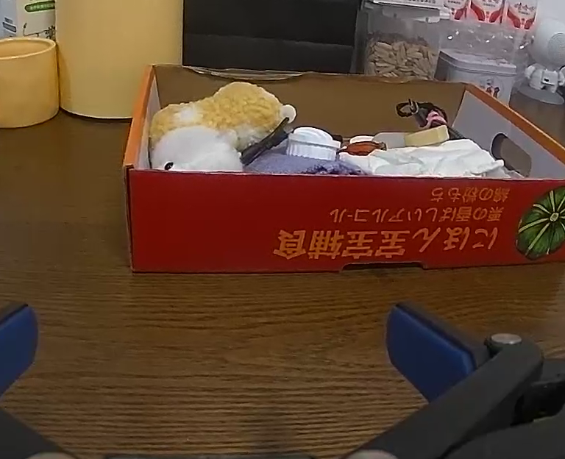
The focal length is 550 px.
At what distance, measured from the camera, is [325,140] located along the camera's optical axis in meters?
0.394

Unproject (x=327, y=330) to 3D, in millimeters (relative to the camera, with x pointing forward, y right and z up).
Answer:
(306, 26, -57)

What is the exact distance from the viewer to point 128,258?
34.4 cm

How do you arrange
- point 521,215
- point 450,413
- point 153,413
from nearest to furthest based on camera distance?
point 450,413, point 153,413, point 521,215

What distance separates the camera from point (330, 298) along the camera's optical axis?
0.331 metres

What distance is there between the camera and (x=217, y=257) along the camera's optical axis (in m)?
0.330

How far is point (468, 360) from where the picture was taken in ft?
0.342

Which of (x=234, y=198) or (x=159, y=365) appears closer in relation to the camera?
(x=159, y=365)

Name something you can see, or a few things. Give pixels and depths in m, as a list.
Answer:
- yellow mug (11, 85): 0.481 m
- red cardboard box (355, 224): 0.332 m
- yellow-and-white plush toy (208, 121): 0.377 m
- white round lid (307, 145): 0.385 m

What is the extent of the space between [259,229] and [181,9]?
0.328m

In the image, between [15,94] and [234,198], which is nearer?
[234,198]

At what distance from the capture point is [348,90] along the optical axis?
0.523 m

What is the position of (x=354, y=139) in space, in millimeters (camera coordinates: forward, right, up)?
(523, 70, 85)

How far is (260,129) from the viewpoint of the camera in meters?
0.394

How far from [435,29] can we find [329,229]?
44.8cm

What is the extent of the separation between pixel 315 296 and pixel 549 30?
2.260 feet

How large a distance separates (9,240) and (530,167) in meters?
0.413

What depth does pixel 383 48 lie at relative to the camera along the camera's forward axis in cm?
67.6
